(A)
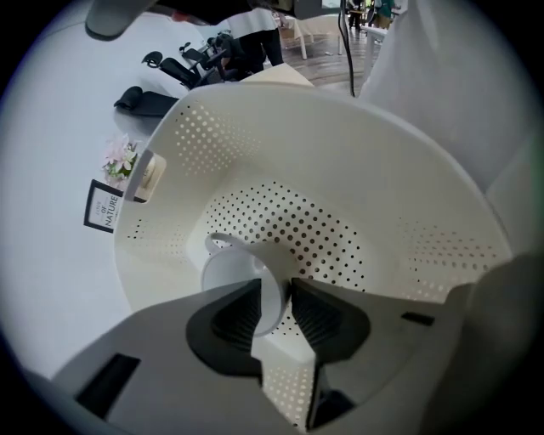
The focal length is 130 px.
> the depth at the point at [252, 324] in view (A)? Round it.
8 centimetres.
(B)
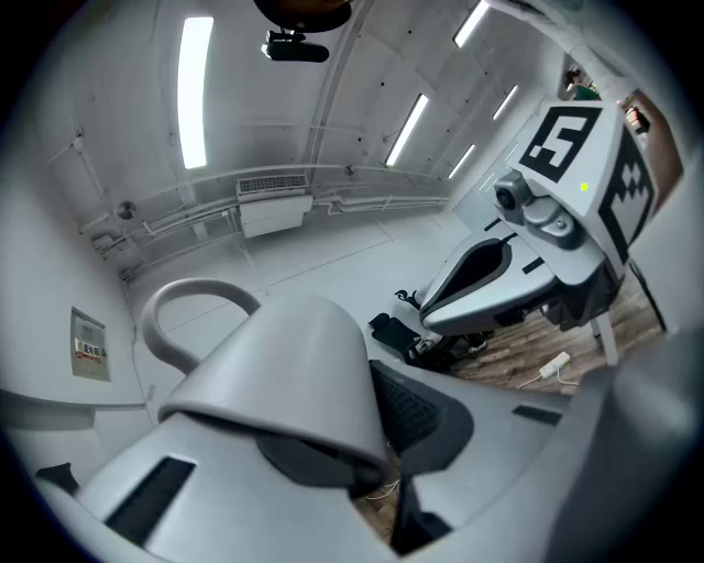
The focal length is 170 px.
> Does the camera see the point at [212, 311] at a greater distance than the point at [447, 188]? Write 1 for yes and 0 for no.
0
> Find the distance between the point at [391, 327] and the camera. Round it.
206 centimetres.
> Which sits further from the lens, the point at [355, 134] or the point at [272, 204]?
The point at [355, 134].
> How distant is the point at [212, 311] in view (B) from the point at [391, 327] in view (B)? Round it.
212 centimetres.
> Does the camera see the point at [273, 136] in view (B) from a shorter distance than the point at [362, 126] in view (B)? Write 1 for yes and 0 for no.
1
